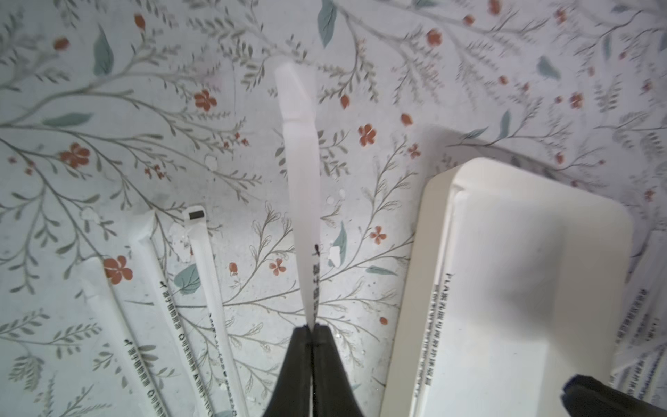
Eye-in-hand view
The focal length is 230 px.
Quick one: depth of point column 49, row 359? A rough figure will do. Don't use digits. Answer: six inches
How far into the scene is point column 128, row 61, counting from the camera? A rough figure will do. Don't use digits. Answer: six inches
Is point column 394, row 269 or is point column 171, row 199 the farther one from the camera? Answer: point column 394, row 269
